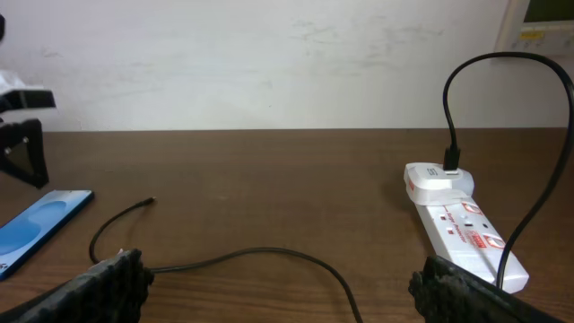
[INFO] the phone at (29, 230) lateral side relative to the gripper: left
[INFO] lateral move to align with the white adapter at (467, 242) (centimetres; positive means left): -18.3
[INFO] the phone at (29, 230) forward offset from fingertips along the gripper's pointing direction (centimetres): 22.3
[INFO] tool tip to the white adapter at (467, 242) along axis (centimetres): 16.0
